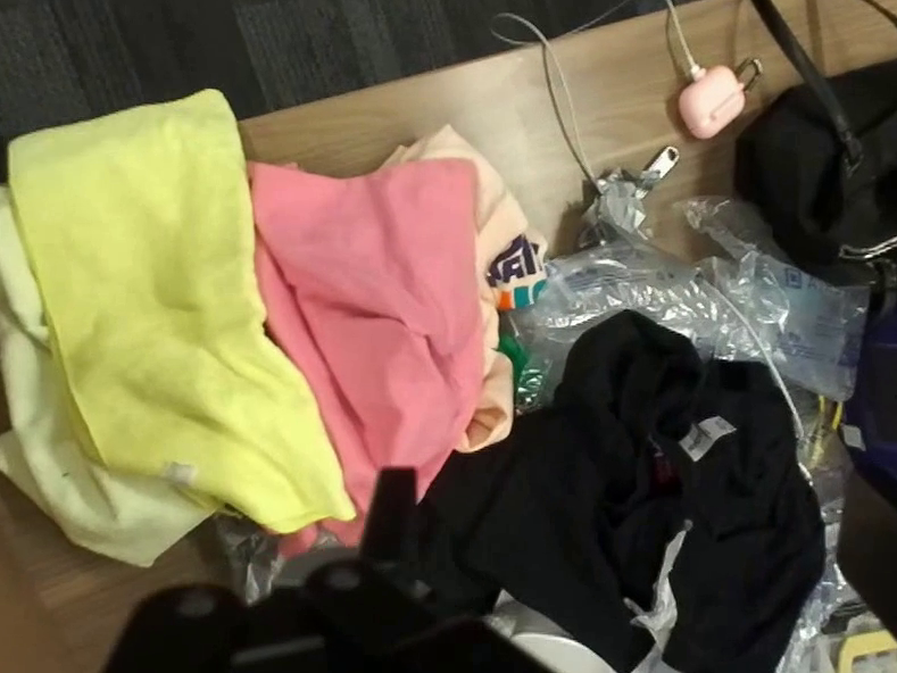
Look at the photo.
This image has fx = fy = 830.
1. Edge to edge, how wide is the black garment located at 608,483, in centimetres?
25.0 centimetres
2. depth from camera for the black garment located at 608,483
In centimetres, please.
63.8 centimetres
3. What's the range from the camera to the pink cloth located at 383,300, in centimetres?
57.3 centimetres
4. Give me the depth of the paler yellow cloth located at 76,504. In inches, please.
22.1 inches
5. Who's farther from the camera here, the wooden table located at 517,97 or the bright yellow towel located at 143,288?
the wooden table
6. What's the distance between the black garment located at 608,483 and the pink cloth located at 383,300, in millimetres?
222 millimetres
